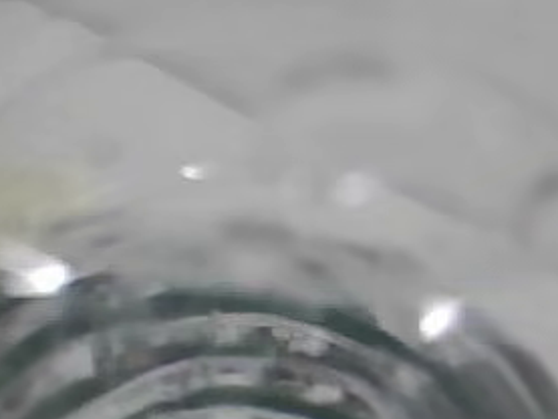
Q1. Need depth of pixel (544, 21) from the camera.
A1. about 57.3 cm

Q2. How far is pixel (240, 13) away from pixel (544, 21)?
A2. about 17.3 cm

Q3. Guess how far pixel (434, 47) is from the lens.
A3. about 59.1 cm

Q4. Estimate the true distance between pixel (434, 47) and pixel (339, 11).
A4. about 5.9 cm

